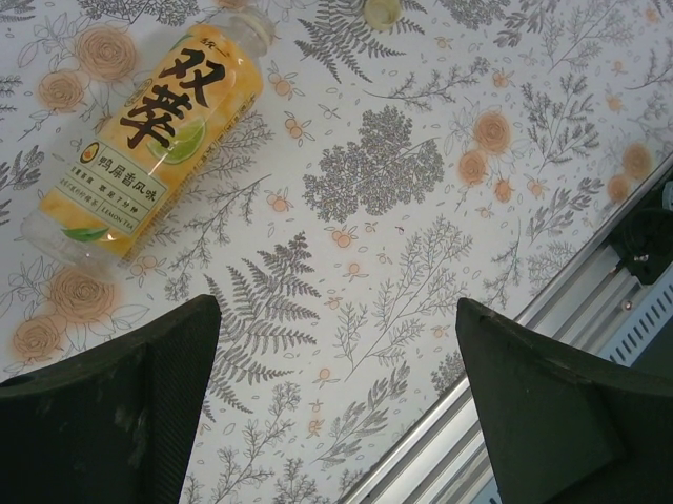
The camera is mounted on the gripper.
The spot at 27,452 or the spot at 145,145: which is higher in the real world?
spot at 27,452
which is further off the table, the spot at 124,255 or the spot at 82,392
spot at 82,392
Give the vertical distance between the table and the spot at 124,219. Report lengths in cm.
5.7
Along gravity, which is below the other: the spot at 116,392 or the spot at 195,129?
spot at 195,129
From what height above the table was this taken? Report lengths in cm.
32.5
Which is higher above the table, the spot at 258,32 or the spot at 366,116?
spot at 258,32
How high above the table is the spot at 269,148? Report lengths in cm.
0.0
